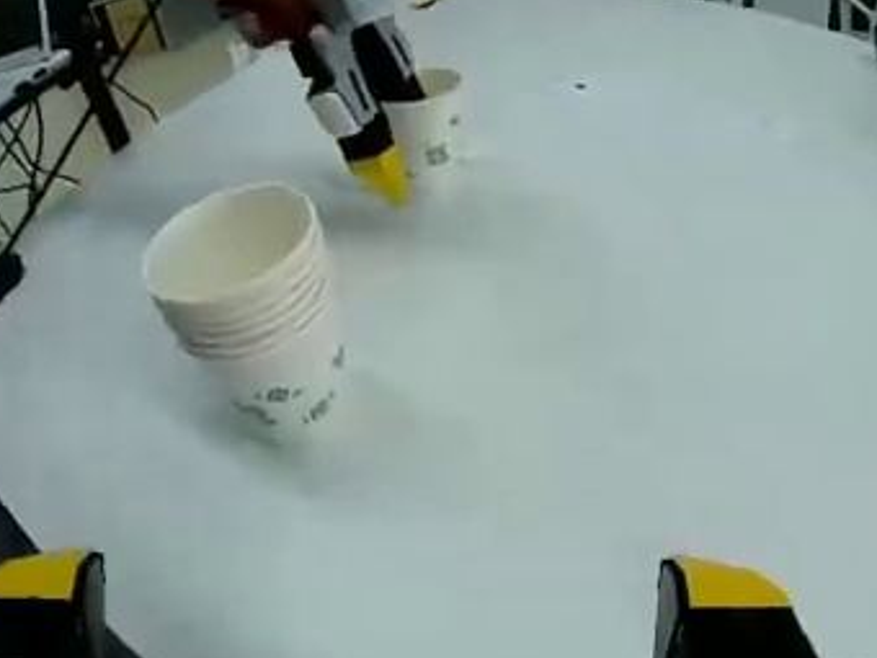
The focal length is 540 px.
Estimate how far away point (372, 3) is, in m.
0.251
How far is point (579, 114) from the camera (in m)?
0.475
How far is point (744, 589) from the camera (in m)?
0.075
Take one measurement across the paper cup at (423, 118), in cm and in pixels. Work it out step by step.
Physical span ≈ 9.0 cm
Opposite edges: (423, 70), (423, 192)
Span in the image = 192 − 70 = 122 px
